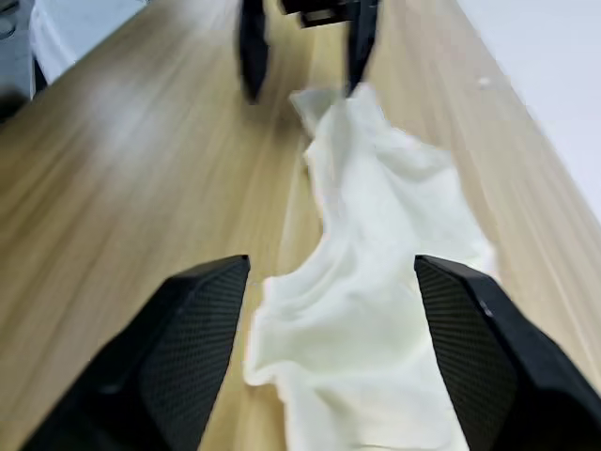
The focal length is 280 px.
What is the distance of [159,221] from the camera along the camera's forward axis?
0.16 m

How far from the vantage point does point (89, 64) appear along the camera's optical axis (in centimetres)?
18.6

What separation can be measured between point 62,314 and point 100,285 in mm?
18

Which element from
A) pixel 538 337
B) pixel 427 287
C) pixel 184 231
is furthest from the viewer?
pixel 184 231

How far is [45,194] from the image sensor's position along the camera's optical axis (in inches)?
5.46

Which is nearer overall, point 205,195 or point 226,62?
point 205,195

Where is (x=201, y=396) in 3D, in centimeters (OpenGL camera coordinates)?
(-2.6, -3.8, -6.9)

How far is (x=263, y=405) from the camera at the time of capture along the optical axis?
0.440ft

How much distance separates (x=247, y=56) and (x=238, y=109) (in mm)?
41

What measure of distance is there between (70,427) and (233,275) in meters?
0.05

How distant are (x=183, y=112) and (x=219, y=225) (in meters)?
0.10

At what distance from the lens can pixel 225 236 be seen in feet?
0.57

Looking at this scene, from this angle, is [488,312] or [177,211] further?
[177,211]

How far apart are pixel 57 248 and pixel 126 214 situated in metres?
0.03

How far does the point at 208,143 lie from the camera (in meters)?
0.21

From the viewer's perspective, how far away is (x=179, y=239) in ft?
0.53

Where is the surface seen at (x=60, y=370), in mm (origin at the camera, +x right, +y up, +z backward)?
(-97, -51, -111)

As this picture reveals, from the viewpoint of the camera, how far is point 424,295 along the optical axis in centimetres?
9.5

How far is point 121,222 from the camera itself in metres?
0.15

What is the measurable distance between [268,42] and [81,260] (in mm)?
201

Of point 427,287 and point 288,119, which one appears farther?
point 288,119

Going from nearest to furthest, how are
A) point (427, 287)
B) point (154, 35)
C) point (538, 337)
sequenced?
point (538, 337), point (427, 287), point (154, 35)

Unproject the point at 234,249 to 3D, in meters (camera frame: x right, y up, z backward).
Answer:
(-0.045, -0.005, -0.173)
